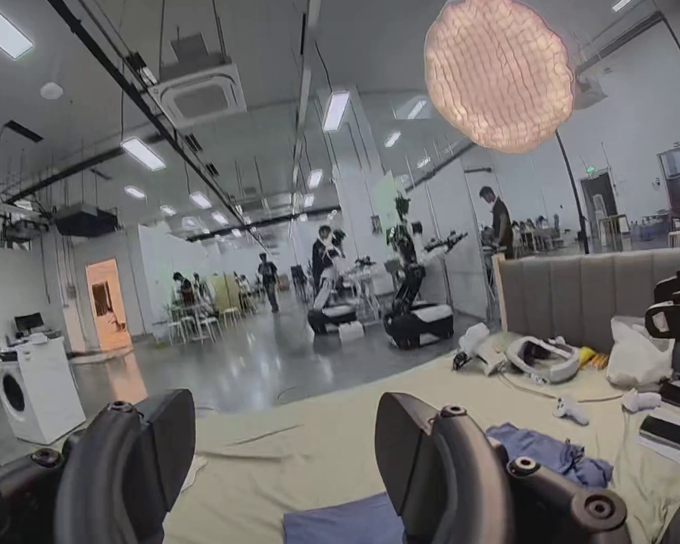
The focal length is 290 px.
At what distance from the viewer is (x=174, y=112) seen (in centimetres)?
285.0

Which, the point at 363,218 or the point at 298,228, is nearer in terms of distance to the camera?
the point at 363,218

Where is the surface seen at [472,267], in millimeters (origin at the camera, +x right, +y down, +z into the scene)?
(1528, -55, 3184)

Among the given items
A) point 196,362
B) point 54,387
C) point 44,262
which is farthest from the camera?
point 44,262

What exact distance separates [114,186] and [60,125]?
103.33 inches

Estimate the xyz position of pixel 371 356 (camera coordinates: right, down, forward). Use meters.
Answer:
(0.342, 0.867, 2.937)

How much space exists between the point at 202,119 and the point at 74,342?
20.709 feet

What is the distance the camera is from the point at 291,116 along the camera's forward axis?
6.911 m

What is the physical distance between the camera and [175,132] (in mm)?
4194

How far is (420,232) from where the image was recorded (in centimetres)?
287.2

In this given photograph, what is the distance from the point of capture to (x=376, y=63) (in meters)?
5.549

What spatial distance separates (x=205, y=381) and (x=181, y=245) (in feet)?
17.056

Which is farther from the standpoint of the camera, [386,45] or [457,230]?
[386,45]

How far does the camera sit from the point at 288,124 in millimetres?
7255

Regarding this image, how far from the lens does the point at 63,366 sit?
1.660 meters

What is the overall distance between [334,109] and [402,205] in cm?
243.0

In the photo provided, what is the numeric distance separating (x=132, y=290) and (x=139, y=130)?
3916 mm

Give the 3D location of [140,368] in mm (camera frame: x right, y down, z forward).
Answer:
(-3132, 1582, 3761)

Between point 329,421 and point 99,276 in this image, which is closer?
point 329,421

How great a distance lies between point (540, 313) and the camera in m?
1.112

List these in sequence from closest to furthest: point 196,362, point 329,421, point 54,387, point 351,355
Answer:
point 329,421
point 54,387
point 351,355
point 196,362

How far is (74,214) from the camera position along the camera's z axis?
450.7 cm

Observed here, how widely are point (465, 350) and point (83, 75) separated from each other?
6450 millimetres
